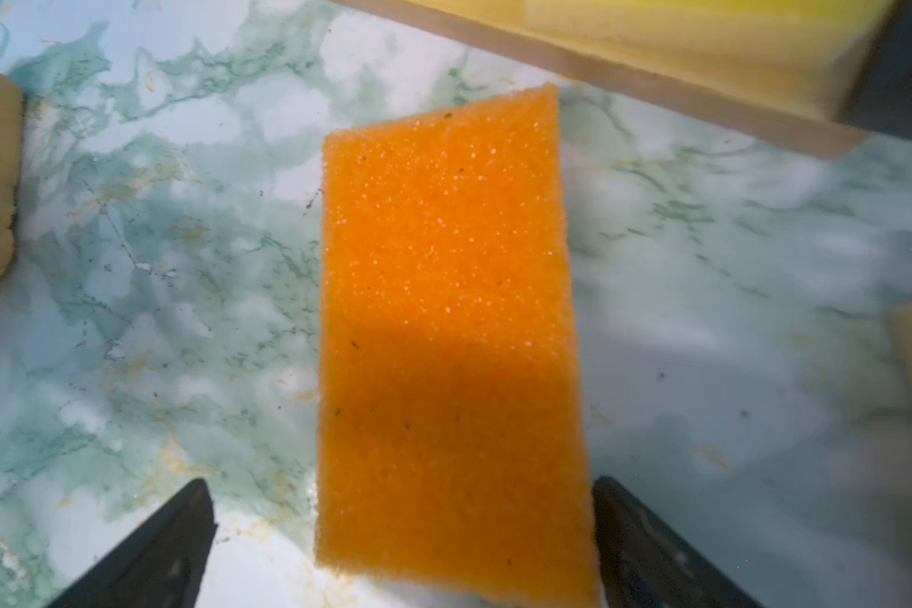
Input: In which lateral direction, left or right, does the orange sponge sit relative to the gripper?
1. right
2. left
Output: 1.
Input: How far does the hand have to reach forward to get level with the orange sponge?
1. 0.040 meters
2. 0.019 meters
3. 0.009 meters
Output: 2.
